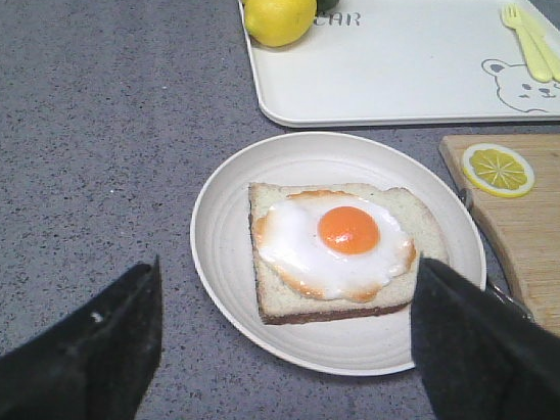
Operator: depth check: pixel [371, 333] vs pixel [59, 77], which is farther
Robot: pixel [59, 77]
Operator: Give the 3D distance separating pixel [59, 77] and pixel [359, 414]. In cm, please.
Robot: 38.0
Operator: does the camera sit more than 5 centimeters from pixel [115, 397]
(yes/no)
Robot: yes
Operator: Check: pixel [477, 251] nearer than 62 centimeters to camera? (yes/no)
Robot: yes
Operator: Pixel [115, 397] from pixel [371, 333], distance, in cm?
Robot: 25.3
